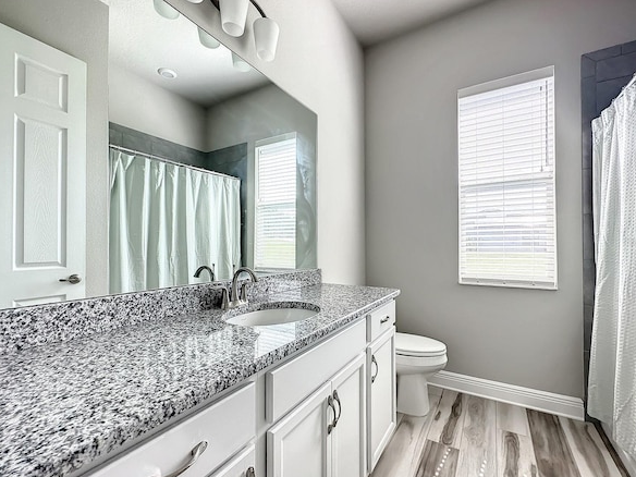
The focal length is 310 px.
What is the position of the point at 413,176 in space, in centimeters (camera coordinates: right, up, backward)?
(75, 48, -239)

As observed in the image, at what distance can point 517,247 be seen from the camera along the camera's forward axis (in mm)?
2015

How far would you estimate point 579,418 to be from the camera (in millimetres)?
1835

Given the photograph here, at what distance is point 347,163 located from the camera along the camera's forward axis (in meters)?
2.34

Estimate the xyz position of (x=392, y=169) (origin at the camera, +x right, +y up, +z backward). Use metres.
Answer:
(0.61, 0.56, -2.48)

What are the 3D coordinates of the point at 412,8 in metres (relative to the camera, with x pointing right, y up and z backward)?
(0.67, 1.64, -2.20)

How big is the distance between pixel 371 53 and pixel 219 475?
295 cm

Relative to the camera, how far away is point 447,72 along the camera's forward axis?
2.28 metres

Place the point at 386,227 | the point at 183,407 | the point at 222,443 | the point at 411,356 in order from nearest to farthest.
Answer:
the point at 183,407 → the point at 222,443 → the point at 411,356 → the point at 386,227

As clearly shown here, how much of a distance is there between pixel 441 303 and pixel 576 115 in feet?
4.78

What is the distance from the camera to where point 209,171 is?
4.18 feet

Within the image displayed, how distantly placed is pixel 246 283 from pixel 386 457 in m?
1.15

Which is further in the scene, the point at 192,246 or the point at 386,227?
the point at 386,227

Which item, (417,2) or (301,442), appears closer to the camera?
(301,442)

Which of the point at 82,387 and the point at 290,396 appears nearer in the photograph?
the point at 82,387

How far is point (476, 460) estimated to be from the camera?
4.94 ft

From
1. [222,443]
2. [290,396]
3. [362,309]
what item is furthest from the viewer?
[362,309]

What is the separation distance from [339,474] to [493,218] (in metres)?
1.82

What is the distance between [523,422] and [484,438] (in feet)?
1.16

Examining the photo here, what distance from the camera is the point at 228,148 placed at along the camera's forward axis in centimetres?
135

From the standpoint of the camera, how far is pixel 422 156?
2.36 meters

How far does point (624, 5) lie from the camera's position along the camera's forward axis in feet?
5.77

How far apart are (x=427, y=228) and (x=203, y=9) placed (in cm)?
189
